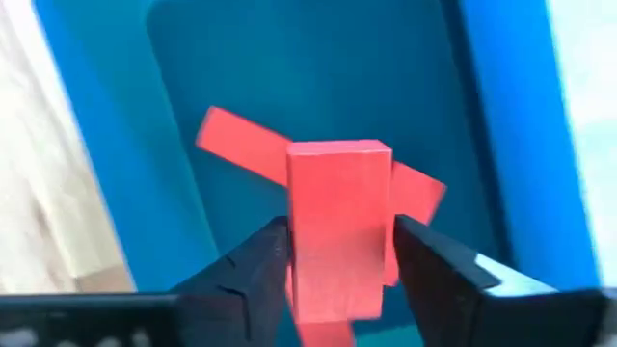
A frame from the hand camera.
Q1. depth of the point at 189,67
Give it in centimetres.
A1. 18.4 cm.

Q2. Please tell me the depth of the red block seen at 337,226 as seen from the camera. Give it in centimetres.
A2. 9.6 cm.

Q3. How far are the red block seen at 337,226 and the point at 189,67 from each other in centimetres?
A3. 14.3 cm.

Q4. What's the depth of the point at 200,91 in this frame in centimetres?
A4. 18.5 cm.

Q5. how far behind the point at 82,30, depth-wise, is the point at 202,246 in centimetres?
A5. 5.2 cm.

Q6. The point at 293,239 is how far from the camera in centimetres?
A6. 9.7 cm.

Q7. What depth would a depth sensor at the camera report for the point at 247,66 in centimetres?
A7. 18.3 cm.

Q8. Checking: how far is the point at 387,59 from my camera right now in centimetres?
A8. 18.1 cm.

